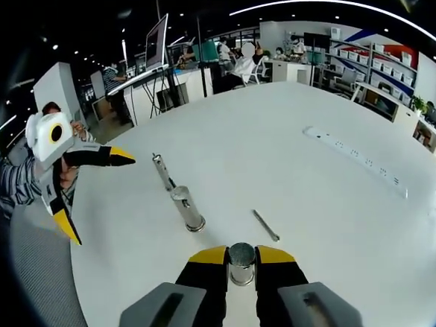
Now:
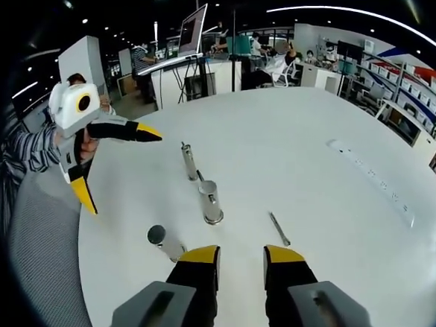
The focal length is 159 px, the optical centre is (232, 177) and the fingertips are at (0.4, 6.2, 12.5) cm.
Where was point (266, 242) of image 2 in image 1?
[254, 241]
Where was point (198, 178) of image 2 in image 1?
[172, 186]
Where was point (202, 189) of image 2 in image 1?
[175, 196]
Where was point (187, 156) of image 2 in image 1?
[159, 166]
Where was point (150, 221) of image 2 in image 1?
[136, 239]
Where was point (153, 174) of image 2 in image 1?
[134, 192]
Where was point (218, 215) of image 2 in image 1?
[199, 221]
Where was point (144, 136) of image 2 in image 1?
[119, 160]
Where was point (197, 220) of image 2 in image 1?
[180, 230]
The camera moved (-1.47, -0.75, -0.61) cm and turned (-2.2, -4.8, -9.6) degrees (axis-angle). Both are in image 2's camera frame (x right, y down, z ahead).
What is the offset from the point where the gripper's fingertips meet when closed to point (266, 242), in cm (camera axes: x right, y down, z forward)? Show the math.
Match in image 1: (254, 241)
Lens distortion: too large to triangulate
Depth ≈ 18.3 cm
Right of the camera ≈ 4.2 cm
Down from the camera ≈ 8.1 cm
Offset = (right, down, depth) - fingertips = (4.2, 8.1, 18.3) - (0.4, 6.2, 12.5) = (3.8, 1.9, 5.8) cm
Between the fingers? no
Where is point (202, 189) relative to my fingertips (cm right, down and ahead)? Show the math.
Match in image 1: (175, 196)
Lens distortion: too large to triangulate
Depth ≈ 16.1 cm
Right of the camera = (x - centre x) × depth / focal length = (202 - 232) × 16.1 / 159 = -3.0 cm
Down from the camera = (y - centre y) × depth / focal length = (189 - 177) × 16.1 / 159 = 1.2 cm
Offset = (right, down, depth) - fingertips = (-3.0, 1.2, 16.1) - (0.4, 6.2, 12.5) = (-3.4, -5.0, 3.6) cm
Between the fingers? no
